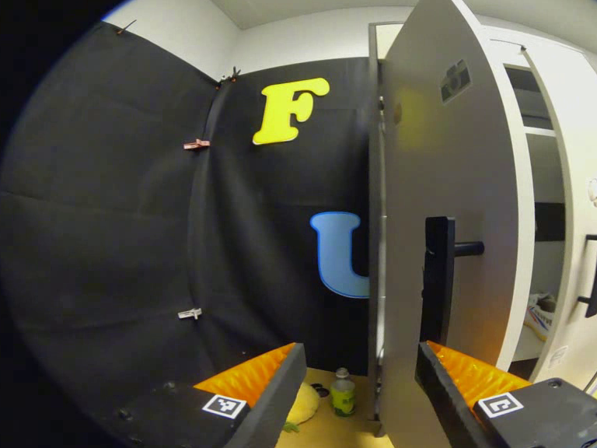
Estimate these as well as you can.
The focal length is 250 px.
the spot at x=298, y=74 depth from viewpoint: 0.86 meters
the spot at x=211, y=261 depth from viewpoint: 0.89 meters
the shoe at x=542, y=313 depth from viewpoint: 0.26 meters
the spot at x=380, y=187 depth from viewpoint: 0.35 meters
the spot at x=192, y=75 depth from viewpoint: 0.82 meters
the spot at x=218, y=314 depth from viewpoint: 0.88 meters
